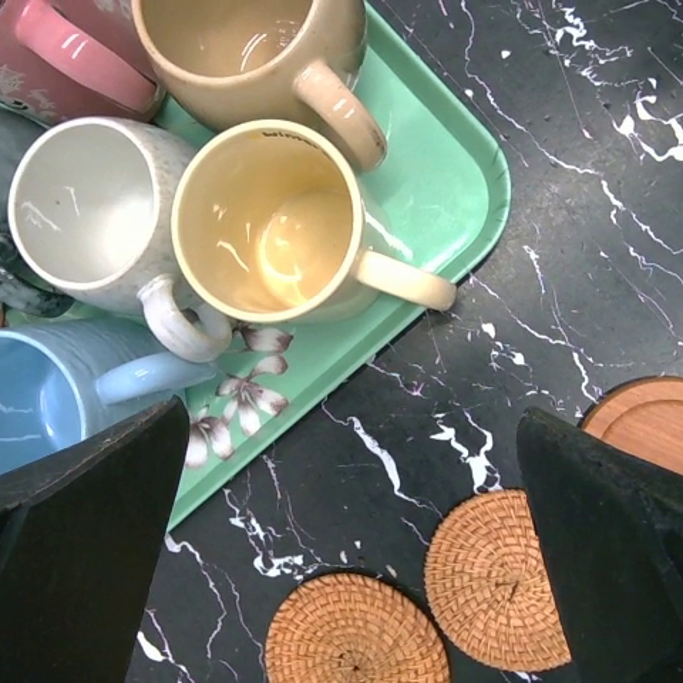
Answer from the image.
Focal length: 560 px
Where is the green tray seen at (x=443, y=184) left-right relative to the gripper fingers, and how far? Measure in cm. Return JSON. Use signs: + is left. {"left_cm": -4.8}
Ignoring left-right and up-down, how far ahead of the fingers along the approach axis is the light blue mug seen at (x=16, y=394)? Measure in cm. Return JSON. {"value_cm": 9.8}
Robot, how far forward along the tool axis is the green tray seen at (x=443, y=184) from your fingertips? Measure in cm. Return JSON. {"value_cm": 17.8}
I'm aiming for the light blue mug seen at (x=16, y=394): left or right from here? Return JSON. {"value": "left"}
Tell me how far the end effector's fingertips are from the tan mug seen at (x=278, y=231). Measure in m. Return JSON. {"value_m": 0.184}
